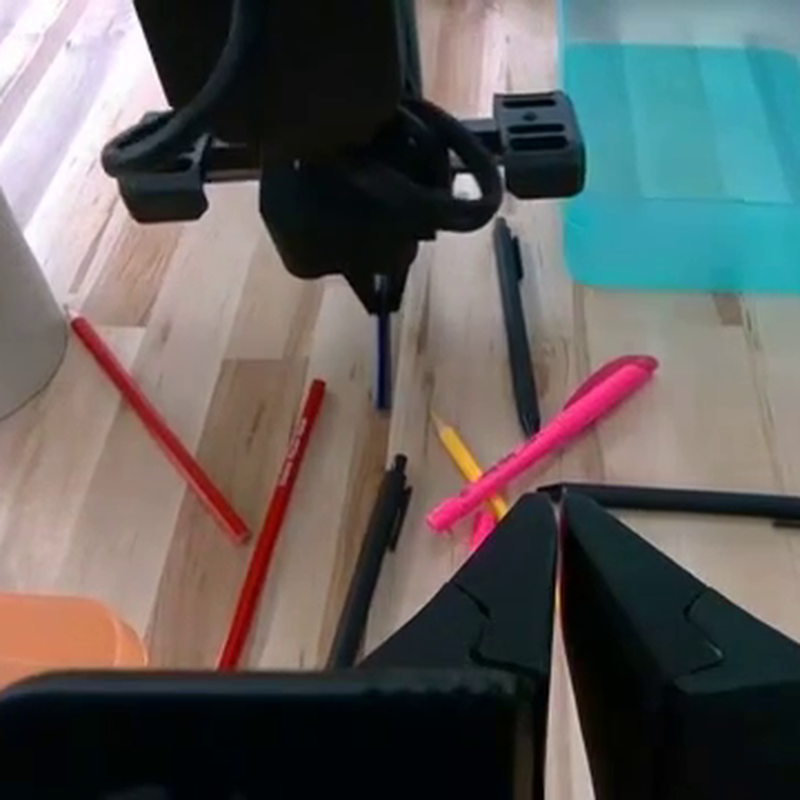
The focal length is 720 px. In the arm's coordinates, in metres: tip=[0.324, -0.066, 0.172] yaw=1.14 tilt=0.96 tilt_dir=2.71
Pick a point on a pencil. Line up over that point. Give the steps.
Pencil: at (378, 365)
Where the gripper would land: (528, 753)
Offset right in the image: about -0.070 m
Offset up in the image: about 0.171 m
Image right, in the arm's axes = (cos(yaw), sin(yaw)) = (cos(1.14), sin(1.14)) = (0.418, 0.909)
Image up, in the arm's axes = (-sin(yaw), cos(yaw)) = (-0.909, 0.418)
Move = offset right * image right + offset up * image up = -0.070 * (0.418, 0.909) + 0.171 * (-0.909, 0.418) = (-0.185, 0.008) m
Target = tip + move = (0.324, -0.066) + (-0.185, 0.008) = (0.139, -0.058) m
Distance to move = sqrt((-0.185)^2 + 0.008^2) = 0.185 m
Already lined up (within 0.02 m)? 0.185 >= 0.02, so no
